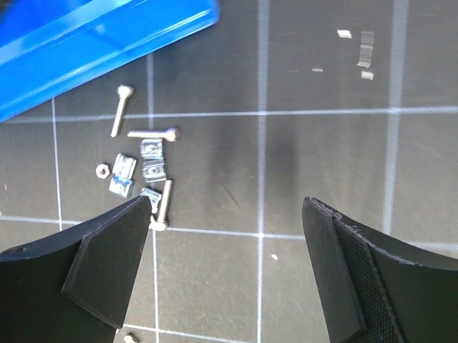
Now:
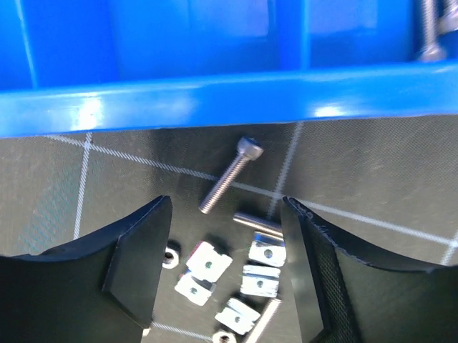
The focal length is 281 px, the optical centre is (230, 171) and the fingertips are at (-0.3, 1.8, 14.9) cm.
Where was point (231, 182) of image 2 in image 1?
[122, 115]
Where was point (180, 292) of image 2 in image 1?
[113, 191]
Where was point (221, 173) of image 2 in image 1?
[115, 111]
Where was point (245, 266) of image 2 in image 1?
[144, 163]
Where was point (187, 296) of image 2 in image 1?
[118, 193]
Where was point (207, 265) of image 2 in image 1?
[123, 168]
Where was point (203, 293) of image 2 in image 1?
[126, 188]
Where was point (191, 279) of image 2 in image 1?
[118, 182]
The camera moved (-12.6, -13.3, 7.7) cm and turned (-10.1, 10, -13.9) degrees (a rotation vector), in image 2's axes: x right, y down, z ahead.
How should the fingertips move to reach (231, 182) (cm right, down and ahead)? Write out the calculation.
In image 1: (122, 115)
Lens distortion: small
Without the rotation = (122, 115) rotated by (10.1, -10, 13.9) degrees = (78, 18)
Parallax in y = 18 − 182 = -164 px
Pixels from centre = 18 − 171 = -153 px
Depth = (focal length × move down − pixels from centre × move ahead) ÷ parallax = (281 × (-13.3) − (-153) × 7.7) ÷ (-164) = (-3737.3 − (-1178.1)) ÷ (-164) = -2559.2 ÷ (-164) = 15.6 cm
Right of the camera = (x − centre x) × depth ÷ focal length = (231 − 230) × 15.6 ÷ 281 = 0.1 cm
Down from the camera = (y − centre y) × depth ÷ focal length = (182 − 171) × 15.6 ÷ 281 = 0.6 cm
Offset = (right, down, depth) − fingertips = (0.1, 0.6, 15.6) − (-0.3, 1.8, 14.9) = (0.4, -1.2, 0.7) cm
Would closing now pinch that exact spot? maybe
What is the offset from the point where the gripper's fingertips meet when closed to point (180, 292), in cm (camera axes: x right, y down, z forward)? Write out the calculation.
In image 1: (113, 191)
Lens distortion: small
Without the rotation = (113, 191) rotated by (10.1, -10, 13.9) degrees = (53, 103)
Parallax in y = 103 − 292 = -189 px
Pixels from centre = 103 − 171 = -68 px
Depth = (focal length × move down − pixels from centre × move ahead) ÷ parallax = (281 × (-13.3) − (-68) × 7.7) ÷ (-189) = (-3737.3 − (-523.6)) ÷ (-189) = -3213.7 ÷ (-189) = 17.0 cm
Right of the camera = (x − centre x) × depth ÷ focal length = (180 − 230) × 17.0 ÷ 281 = -3.0 cm
Down from the camera = (y − centre y) × depth ÷ focal length = (292 − 171) × 17.0 ÷ 281 = 7.3 cm
Offset = (right, down, depth) − fingertips = (-3.0, 7.3, 17.0) − (-0.3, 1.8, 14.9) = (-2.7, 5.5, 2.1) cm
Would closing now pinch that exact spot? no
